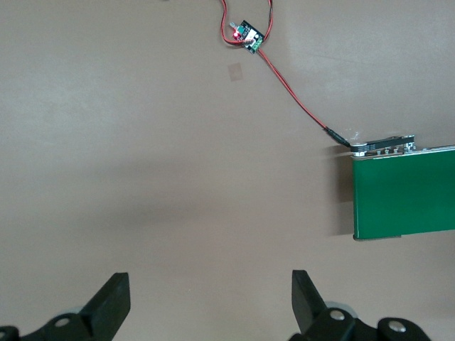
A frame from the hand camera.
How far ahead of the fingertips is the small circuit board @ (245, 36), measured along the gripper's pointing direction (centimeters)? 34.6
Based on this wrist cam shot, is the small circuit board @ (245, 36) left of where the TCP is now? Nope
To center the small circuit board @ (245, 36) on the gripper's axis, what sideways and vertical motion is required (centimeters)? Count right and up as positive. (3.8, 27.6)
